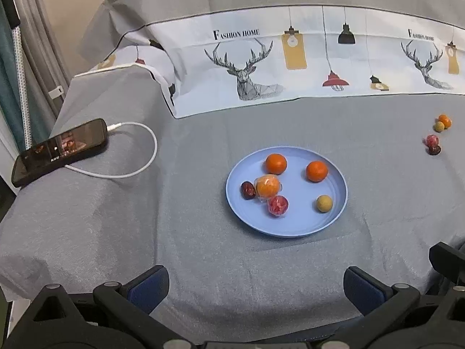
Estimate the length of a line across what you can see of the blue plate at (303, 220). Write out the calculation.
True size: about 20.1 cm
Edge pixels: (225, 192), (347, 192)
Size in the image = 347 - 225 = 122 px
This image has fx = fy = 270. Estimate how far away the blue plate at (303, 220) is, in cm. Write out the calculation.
Depth = focal length * true size / size in the image = 270 * 20.1 / 122 = 44.5 cm
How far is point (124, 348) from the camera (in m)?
0.054
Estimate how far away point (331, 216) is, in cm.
41.4
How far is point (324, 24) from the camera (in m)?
0.635
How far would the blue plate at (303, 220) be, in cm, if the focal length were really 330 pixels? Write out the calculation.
Depth = focal length * true size / size in the image = 330 * 20.1 / 122 = 54.4 cm
